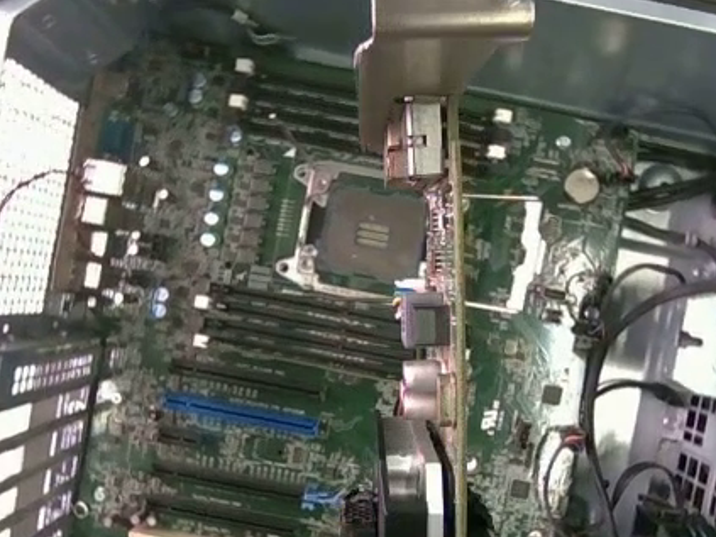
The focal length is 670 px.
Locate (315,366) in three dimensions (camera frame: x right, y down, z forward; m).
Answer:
(-0.024, 0.057, 0.386)

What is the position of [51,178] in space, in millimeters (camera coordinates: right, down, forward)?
(-155, -45, 346)

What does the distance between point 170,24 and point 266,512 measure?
0.279 m

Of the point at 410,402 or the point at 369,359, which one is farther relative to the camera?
the point at 369,359

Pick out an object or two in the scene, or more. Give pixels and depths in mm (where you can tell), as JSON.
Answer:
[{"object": "socket", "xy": [354, 222], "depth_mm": 389}, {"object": "motherboard", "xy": [268, 244], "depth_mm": 392}, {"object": "loose cables", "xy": [601, 351]}]

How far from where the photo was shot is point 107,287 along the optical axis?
0.390m

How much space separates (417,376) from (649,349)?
29.9cm

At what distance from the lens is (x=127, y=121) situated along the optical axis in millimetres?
396

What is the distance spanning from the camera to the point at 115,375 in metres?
0.392

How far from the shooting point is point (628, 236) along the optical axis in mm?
395

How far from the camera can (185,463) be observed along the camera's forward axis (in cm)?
38.7

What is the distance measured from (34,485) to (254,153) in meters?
0.214

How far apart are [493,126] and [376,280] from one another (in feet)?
0.356

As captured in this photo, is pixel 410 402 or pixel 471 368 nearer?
pixel 410 402

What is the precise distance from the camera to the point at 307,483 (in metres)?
0.383

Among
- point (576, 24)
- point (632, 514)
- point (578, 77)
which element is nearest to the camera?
point (576, 24)

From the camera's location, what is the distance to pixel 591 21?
25.7 cm

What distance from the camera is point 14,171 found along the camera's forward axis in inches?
12.22
